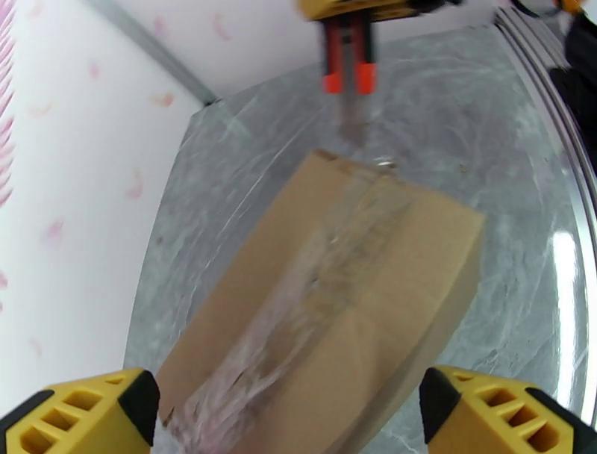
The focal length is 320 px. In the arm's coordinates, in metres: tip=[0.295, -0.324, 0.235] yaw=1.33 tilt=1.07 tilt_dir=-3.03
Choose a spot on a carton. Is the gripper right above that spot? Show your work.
Carton: pixel (336, 299)
Going straight down, the gripper lands at: (364, 385)
Gap right in the picture ≈ -0.013 m
Gap up in the picture ≈ 0.047 m
Picture right, in the arm's axes = (cos(yaw), sin(yaw)) = (cos(1.33), sin(1.33)) = (0.238, 0.971)
Picture up, in the arm's axes = (-sin(yaw), cos(yaw)) = (-0.971, 0.238)
Move = gap right × picture right + gap up × picture up = -0.013 × (0.238, 0.971) + 0.047 × (-0.971, 0.238) = (-0.049, -0.001) m
Goal = tip + move = (0.295, -0.324) + (-0.049, -0.001) = (0.246, -0.325) m
Length of the move = √((-0.049)² + (-0.001)²) = 0.049 m
Lined up (within 0.02 m)? 0.049 ≥ 0.02, so no
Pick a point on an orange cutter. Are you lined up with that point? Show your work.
Orange cutter: pixel (347, 71)
Going straight down, the gripper lands at: (364, 385)
Gap right in the picture ≈ 0.026 m (as if seen from straight overhead; perspective puts the point's pixel left of the landing spot)
Gap up in the picture ≈ 0.163 m
Picture right, in the arm's axes = (cos(yaw), sin(yaw)) = (cos(1.33), sin(1.33)) = (0.238, 0.971)
Picture up, in the arm's axes = (-sin(yaw), cos(yaw)) = (-0.971, 0.238)
Move = gap right × picture right + gap up × picture up = 0.026 × (0.238, 0.971) + 0.163 × (-0.971, 0.238) = (-0.152, 0.064) m
Goal = tip + move = (0.295, -0.324) + (-0.152, 0.064) = (0.143, -0.260) m
Length of the move = √((-0.152)² + 0.064²) = 0.165 m
Lined up (within 0.02 m)? 0.165 ≥ 0.02, so no
